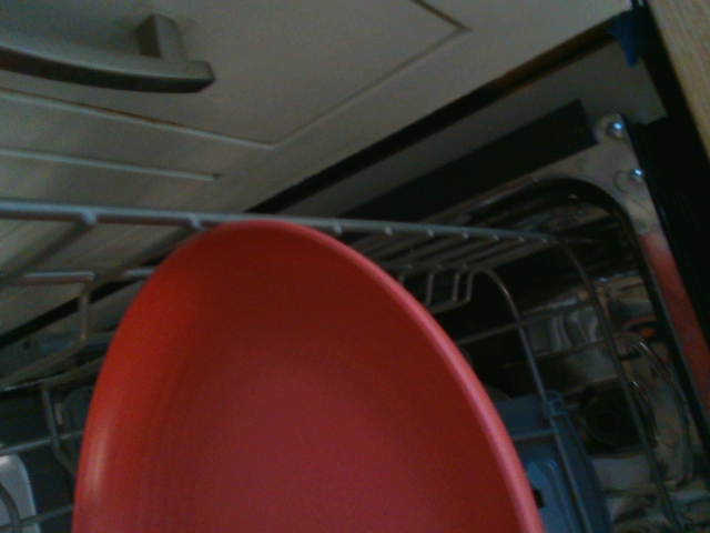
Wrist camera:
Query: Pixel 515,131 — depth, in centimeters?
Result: The camera is 40.8 cm from pixel 515,131.
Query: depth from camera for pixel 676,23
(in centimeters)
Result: Roughly 32.2 cm from the viewpoint.
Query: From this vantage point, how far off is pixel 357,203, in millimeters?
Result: I'd estimate 491 mm.
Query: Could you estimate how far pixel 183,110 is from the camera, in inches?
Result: 12.3 in.
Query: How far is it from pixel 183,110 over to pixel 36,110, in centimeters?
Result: Somewhere around 6.3 cm.
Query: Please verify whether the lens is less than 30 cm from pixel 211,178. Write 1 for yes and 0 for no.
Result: 0
